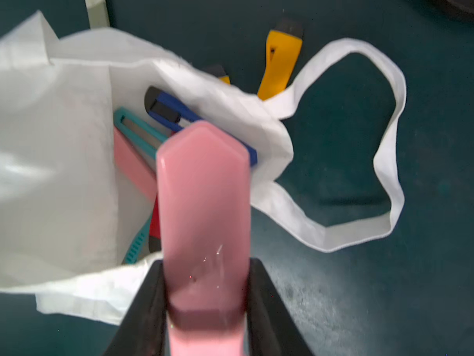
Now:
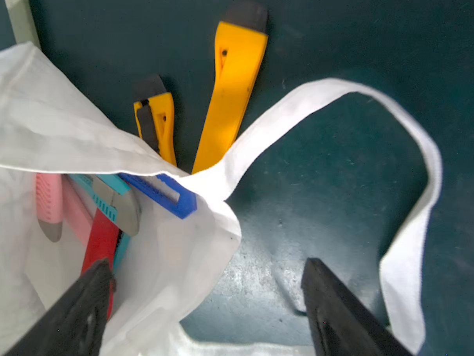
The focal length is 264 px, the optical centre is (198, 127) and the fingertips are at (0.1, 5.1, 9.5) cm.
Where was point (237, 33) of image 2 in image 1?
[282, 38]
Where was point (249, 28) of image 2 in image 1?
[291, 35]
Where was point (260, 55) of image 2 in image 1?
[298, 52]
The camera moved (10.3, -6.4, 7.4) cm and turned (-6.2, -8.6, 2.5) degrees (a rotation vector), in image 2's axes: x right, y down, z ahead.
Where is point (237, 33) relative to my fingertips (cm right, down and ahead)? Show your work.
Same point in image 1: (282, 38)
Lens distortion: small
Corrected for the turn = (282, 38) rotated by (6.2, 8.6, -2.5) degrees = (328, -7)
Parallax in x = 328 - 237 = 91 px
Pixels from centre = 328 - 198 = 130 px
Depth = (focal length * move right - pixels from centre * move ahead) / parallax = (264 * 10.3 - 130 * 7.4) / 91 = (2719.2 - 962) / 91 = 1757.2 / 91 = 19.3 cm
Right of the camera ~ 2.8 cm
Down from the camera ~ -6.4 cm
From the fingertips = (right, down, depth) - fingertips = (2.8, -6.4, 19.3) - (0.1, 5.1, 9.5) = (2.7, -11.5, 9.8) cm
If I closed now, would that point be between the fingertips? no
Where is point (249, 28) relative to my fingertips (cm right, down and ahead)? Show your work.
Same point in image 1: (291, 35)
Lens distortion: small
Corrected for the turn = (291, 35) rotated by (6.2, 8.6, -2.5) degrees = (339, -12)
Parallax in x = 339 - 249 = 90 px
Pixels from centre = 339 - 198 = 141 px
Depth = (focal length * move right - pixels from centre * move ahead) / parallax = (264 * 10.3 - 141 * 7.4) / 90 = (2719.2 - 1043.4) / 90 = 1675.8 / 90 = 18.6 cm
Right of the camera ~ 3.6 cm
Down from the camera ~ -6.5 cm
From the fingertips = (right, down, depth) - fingertips = (3.6, -6.5, 18.6) - (0.1, 5.1, 9.5) = (3.5, -11.6, 9.1) cm
If I closed now, would that point be between the fingertips? no
